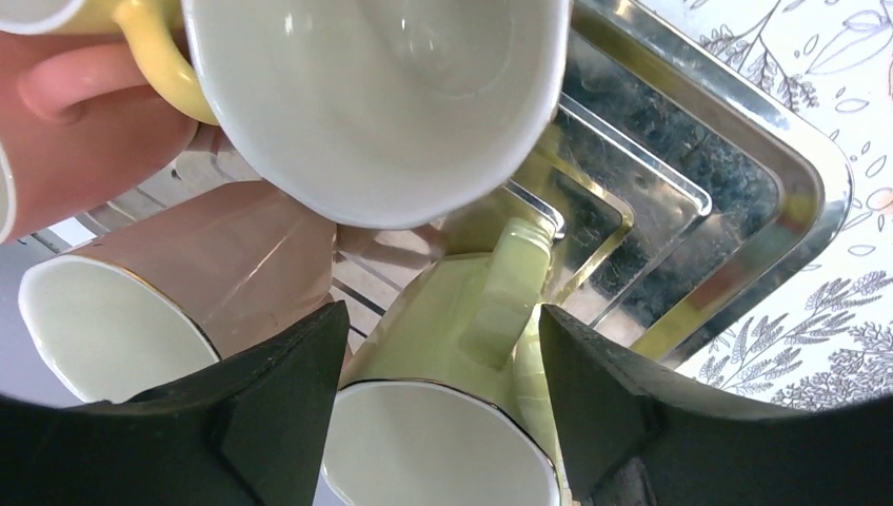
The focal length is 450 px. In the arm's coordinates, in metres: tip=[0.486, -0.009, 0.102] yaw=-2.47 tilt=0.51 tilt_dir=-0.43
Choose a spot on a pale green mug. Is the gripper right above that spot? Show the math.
Pale green mug: at (429, 443)
Going straight down, the gripper lands at: (486, 226)
Gap right in the picture ≈ -0.003 m
Gap up in the picture ≈ -0.051 m
Picture right, in the arm's axes = (cos(yaw), sin(yaw)) = (cos(-2.47), sin(-2.47)) = (-0.783, -0.622)
Picture up, in the arm's axes = (-sin(yaw), cos(yaw)) = (0.622, -0.783)
Move = gap right × picture right + gap up × picture up = -0.003 × (-0.783, -0.622) + (-0.051) × (0.622, -0.783) = (-0.029, 0.042) m
New position = tip + move = (0.486, -0.009) + (-0.029, 0.042) = (0.457, 0.033) m
Length of the move = √((-0.029)² + 0.042²) = 0.051 m
Lined up (within 0.02 m)? 0.051 ≥ 0.02, so no
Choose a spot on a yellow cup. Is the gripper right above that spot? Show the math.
Yellow cup: at (146, 20)
Going straight down, the gripper lands at: (486, 226)
Gap right in the picture ≈ -0.078 m
Gap up in the picture ≈ 0.088 m
Picture right, in the arm's axes = (cos(yaw), sin(yaw)) = (cos(-2.47), sin(-2.47)) = (-0.783, -0.622)
Picture up, in the arm's axes = (-sin(yaw), cos(yaw)) = (0.622, -0.783)
Move = gap right × picture right + gap up × picture up = -0.078 × (-0.783, -0.622) + 0.088 × (0.622, -0.783) = (0.116, -0.020) m
New position = tip + move = (0.486, -0.009) + (0.116, -0.020) = (0.602, -0.029) m
Length of the move = √(0.116² + (-0.020)²) = 0.118 m
Lined up (within 0.02 m)? 0.118 ≥ 0.02, so no
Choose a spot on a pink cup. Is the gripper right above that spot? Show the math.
Pink cup: at (94, 132)
Going straight down, the gripper lands at: (486, 226)
Gap right in the picture ≈ -0.137 m
Gap up in the picture ≈ 0.053 m
Picture right, in the arm's axes = (cos(yaw), sin(yaw)) = (cos(-2.47), sin(-2.47)) = (-0.783, -0.622)
Picture up, in the arm's axes = (-sin(yaw), cos(yaw)) = (0.622, -0.783)
Move = gap right × picture right + gap up × picture up = -0.137 × (-0.783, -0.622) + 0.053 × (0.622, -0.783) = (0.140, 0.044) m
New position = tip + move = (0.486, -0.009) + (0.140, 0.044) = (0.626, 0.035) m
Length of the move = √(0.140² + 0.044²) = 0.147 m
Lined up (within 0.02 m)? 0.147 ≥ 0.02, so no
